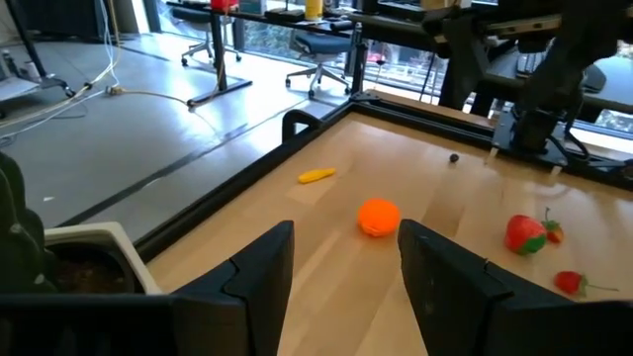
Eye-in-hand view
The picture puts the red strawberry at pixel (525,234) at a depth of 383 mm.
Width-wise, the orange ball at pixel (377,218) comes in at 51 mm.
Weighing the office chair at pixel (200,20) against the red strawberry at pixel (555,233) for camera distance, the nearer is the red strawberry.
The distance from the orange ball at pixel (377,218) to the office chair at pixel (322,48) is 2662 mm.
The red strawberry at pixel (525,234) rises 41 mm from the table.
